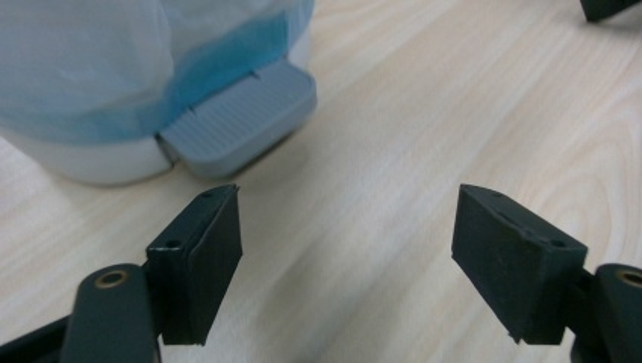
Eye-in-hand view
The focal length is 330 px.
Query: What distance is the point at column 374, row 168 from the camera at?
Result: 16.1 cm.
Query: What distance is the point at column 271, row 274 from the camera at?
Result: 13.1 cm.
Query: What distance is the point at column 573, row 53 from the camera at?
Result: 21.4 cm.
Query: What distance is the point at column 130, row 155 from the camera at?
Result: 14.3 cm.
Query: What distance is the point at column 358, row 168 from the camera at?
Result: 16.1 cm.
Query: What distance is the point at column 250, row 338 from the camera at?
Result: 11.7 cm.
